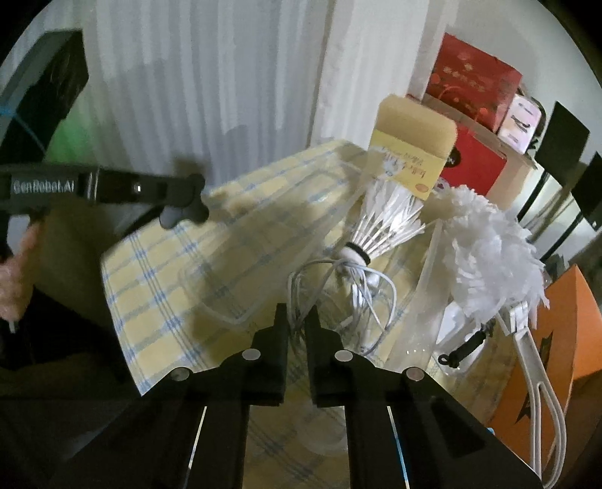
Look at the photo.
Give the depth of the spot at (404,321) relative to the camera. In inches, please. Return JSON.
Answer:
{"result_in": 6.3}
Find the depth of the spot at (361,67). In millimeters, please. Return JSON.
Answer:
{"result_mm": 266}
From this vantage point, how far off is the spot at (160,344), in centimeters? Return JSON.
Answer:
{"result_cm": 14.1}
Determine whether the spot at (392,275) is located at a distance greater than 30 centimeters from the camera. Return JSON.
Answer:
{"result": false}
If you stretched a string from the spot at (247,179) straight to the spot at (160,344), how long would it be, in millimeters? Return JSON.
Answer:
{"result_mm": 200}
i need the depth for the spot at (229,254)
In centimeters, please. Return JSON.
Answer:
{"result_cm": 19.5}
